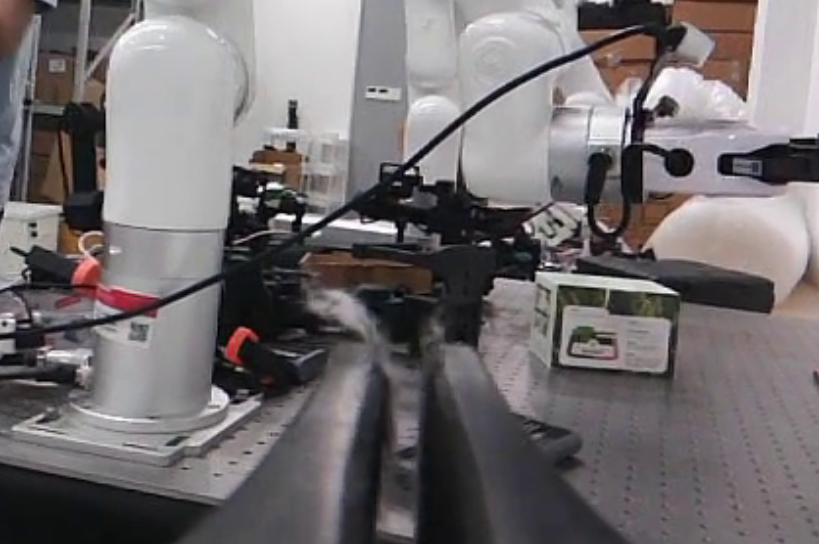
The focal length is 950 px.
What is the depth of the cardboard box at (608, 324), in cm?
107.5
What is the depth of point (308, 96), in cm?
570.6
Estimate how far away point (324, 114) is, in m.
5.687
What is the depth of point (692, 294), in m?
1.909
